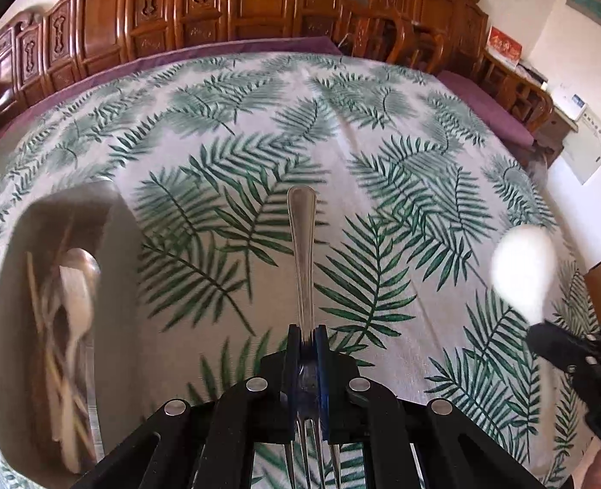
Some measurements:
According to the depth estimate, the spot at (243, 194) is 0.216 m from the camera.
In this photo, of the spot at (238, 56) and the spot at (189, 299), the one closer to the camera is the spot at (189, 299).
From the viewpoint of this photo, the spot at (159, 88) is 0.328 m away.
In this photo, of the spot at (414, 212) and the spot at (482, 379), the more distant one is the spot at (414, 212).
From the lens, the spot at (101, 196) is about 0.156 m away.
